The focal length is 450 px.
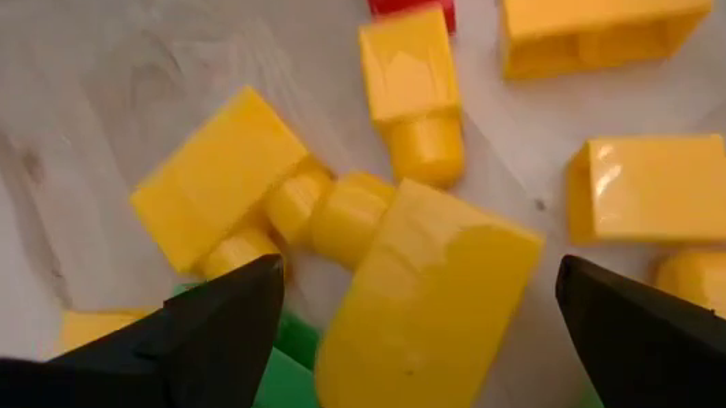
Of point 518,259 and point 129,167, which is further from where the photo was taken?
point 129,167

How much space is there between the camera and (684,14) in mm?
134

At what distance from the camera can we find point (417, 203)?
0.109 metres

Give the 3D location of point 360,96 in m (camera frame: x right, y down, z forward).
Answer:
(-0.001, -0.044, 0.182)

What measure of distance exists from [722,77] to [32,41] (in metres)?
0.310

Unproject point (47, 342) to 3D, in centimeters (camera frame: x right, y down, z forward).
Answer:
(-13.6, 6.0, 19.8)

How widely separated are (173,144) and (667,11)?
19.5 cm

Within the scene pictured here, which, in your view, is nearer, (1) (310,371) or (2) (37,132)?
(1) (310,371)

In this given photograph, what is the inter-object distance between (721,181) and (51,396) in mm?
155

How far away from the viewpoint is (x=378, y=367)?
0.346 feet

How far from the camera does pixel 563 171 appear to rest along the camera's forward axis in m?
0.158

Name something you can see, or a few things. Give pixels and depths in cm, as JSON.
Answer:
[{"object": "yellow block", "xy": [415, 310], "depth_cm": 10.5}]

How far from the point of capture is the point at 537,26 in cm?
14.1

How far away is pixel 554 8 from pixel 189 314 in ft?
0.459

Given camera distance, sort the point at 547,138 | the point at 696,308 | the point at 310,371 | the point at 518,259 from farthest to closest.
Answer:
the point at 547,138
the point at 310,371
the point at 518,259
the point at 696,308

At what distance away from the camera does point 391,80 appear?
15.1 centimetres

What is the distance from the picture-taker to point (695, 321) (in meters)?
0.070

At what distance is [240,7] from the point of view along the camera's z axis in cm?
20.4
